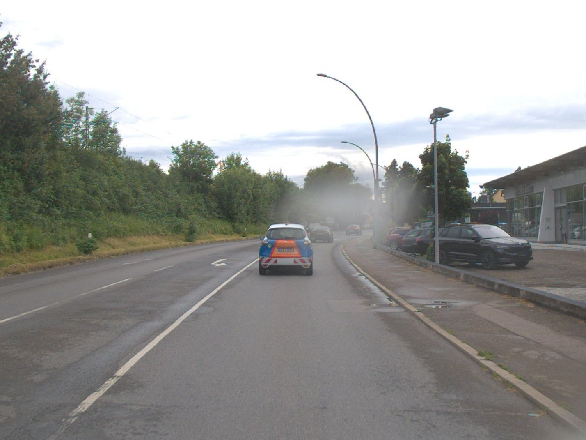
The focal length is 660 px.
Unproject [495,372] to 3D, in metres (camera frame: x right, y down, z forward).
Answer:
(2.12, 1.51, 6.92)

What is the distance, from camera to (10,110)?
1097 inches

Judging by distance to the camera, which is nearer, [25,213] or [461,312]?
[461,312]

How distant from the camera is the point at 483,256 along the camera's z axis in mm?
24653

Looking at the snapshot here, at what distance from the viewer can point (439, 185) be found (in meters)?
28.0

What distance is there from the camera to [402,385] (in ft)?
20.9

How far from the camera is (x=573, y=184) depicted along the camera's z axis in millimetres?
42051

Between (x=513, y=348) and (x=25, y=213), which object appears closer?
(x=513, y=348)

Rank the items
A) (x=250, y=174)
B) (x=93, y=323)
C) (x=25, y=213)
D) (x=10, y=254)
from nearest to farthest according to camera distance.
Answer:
(x=93, y=323)
(x=10, y=254)
(x=25, y=213)
(x=250, y=174)

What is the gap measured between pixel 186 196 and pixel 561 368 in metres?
52.7

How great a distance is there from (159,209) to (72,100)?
11798 mm

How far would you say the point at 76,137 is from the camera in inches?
1514

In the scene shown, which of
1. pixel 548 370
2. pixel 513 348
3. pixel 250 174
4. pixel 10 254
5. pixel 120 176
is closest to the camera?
pixel 548 370

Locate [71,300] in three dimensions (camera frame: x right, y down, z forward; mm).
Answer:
(-4351, 1514, 13000)

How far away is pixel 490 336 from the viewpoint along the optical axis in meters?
8.84

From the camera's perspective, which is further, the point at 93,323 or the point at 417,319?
the point at 417,319

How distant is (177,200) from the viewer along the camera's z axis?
5385cm

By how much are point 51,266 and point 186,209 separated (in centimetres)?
3329

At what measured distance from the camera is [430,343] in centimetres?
869

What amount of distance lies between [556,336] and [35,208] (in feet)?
81.1

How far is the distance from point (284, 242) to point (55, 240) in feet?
42.1

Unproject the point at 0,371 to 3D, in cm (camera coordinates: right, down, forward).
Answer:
(-302, 149, 684)

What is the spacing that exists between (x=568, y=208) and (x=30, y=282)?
35.6 metres
